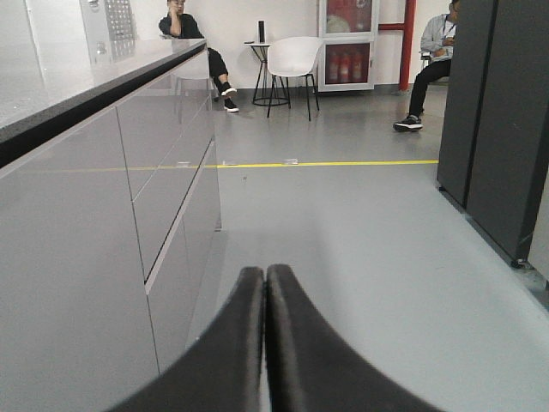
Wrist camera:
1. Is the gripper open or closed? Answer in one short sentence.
The gripper looks closed, with its two dark fingers almost touching.
2. What's the camera depth reading for the surface at <223, 363> (m)? Leave out the unit.
0.07
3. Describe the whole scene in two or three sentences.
The view looks across a smooth grey floor with a yellow line running across it, between a long glossy counter on the left and tall dark cabinets on the right. Two people are sitting toward the back, one on each side, and a white chair and a small round table stand near the far wall.
4. Is the grey cabinets seen at <129, 223> at a shallower depth than the surface at <63, 275>?
No
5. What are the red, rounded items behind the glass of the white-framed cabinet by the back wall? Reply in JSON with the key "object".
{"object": "fire extinguishers"}
